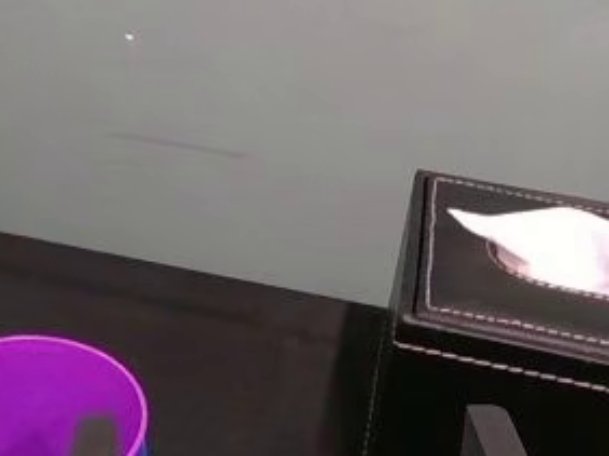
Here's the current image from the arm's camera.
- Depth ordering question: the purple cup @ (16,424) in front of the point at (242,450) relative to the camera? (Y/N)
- Y
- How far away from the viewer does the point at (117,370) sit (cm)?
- 23.6 cm
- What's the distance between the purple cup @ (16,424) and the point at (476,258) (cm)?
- 17.9 cm
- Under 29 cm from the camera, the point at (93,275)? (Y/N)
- N
